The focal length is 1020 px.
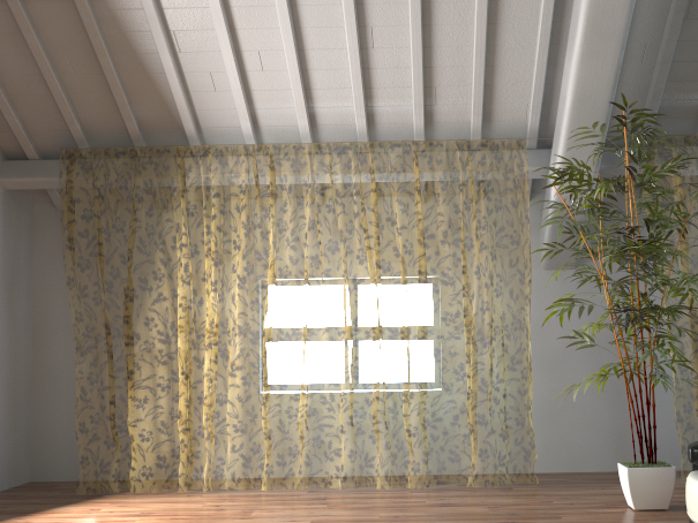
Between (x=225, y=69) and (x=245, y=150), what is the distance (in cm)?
899

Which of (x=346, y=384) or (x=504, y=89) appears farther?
(x=346, y=384)

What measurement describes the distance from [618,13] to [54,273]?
5112mm

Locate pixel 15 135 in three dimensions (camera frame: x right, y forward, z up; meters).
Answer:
(-2.48, 7.84, 0.94)

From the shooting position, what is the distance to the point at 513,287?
14006mm

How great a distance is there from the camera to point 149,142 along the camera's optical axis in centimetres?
797

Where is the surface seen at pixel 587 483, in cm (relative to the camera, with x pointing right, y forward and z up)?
(176, 745, -164)

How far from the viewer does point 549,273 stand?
831 cm

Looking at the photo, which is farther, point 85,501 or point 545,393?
point 545,393

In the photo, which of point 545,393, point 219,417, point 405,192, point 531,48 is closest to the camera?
point 531,48

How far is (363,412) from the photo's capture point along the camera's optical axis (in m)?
14.8

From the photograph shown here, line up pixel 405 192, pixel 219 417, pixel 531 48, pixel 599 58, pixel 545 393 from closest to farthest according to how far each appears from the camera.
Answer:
pixel 599 58, pixel 531 48, pixel 545 393, pixel 405 192, pixel 219 417

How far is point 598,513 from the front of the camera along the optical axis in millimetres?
6055

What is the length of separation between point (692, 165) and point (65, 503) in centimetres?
888

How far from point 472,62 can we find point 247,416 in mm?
9546

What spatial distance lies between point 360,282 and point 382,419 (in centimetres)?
199

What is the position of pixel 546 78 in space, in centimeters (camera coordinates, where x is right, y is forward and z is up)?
(140, 720, 130)

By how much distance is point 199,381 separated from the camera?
638 inches

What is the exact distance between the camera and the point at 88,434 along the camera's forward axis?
55.5 feet

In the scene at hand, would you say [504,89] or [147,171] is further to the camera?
[147,171]

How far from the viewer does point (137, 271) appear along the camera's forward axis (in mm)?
16984

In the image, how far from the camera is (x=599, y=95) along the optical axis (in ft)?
21.2

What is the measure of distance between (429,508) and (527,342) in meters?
7.08
